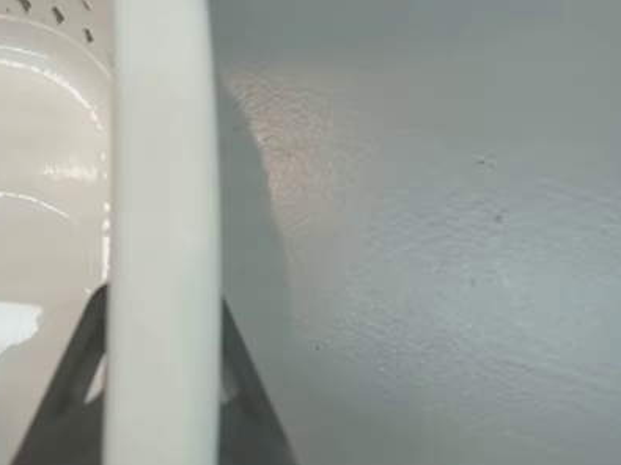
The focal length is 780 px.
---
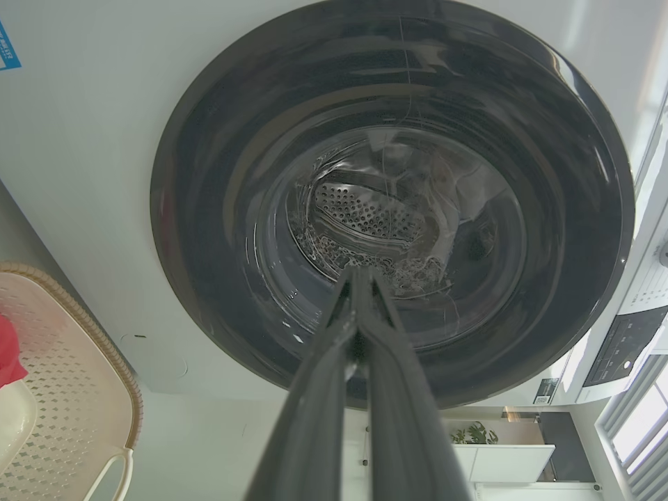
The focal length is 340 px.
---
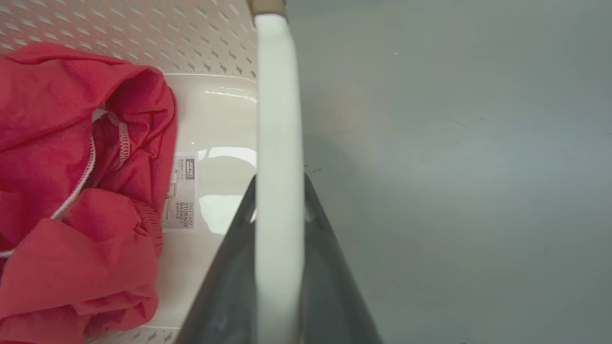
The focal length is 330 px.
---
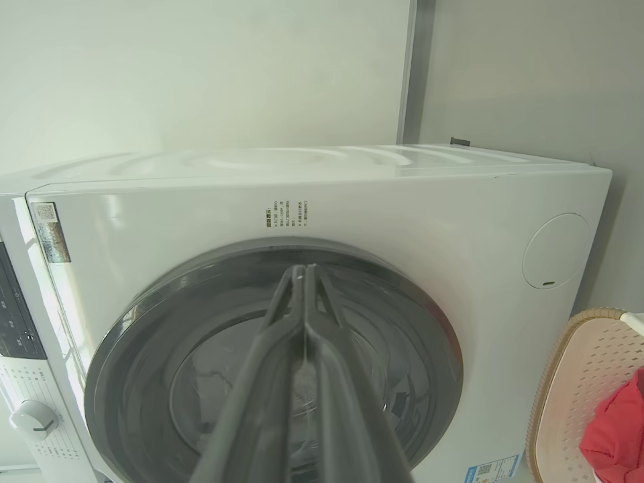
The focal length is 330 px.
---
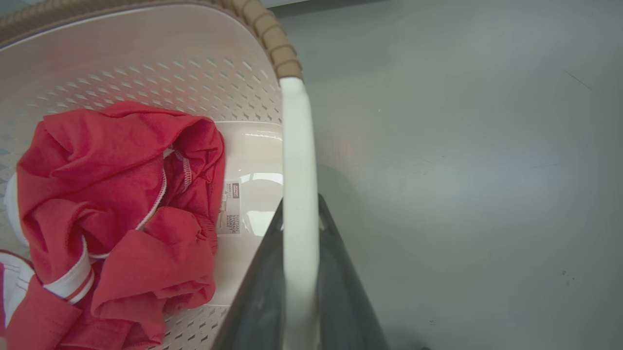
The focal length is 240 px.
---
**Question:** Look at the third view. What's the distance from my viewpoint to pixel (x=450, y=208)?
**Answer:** I'd say 31.9 cm.

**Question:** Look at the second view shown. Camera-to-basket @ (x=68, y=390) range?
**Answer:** 42.4 cm from the camera.

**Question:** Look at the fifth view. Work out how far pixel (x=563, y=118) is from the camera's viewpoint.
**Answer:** About 29.4 cm.

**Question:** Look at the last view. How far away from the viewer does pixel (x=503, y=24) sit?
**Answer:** Looks like 32.7 cm.

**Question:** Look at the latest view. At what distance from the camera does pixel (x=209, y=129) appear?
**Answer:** Maybe 21.9 cm.

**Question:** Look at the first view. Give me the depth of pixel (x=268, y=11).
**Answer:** It's roughly 23.0 cm from the lens.

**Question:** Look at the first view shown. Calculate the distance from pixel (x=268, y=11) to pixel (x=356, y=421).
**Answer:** Roughly 12.1 cm.

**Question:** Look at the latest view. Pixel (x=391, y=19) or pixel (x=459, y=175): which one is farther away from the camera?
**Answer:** Pixel (x=391, y=19) is the farther one.

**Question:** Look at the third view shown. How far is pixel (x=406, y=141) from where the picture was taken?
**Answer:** The camera is 33.2 cm from pixel (x=406, y=141).

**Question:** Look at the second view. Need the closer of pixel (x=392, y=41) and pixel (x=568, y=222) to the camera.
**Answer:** Pixel (x=392, y=41) is in front.

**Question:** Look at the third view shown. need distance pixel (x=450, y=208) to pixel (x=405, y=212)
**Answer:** About 4.2 cm apart.

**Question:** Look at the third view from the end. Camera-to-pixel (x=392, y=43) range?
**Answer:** I'd estimate 34.8 cm.

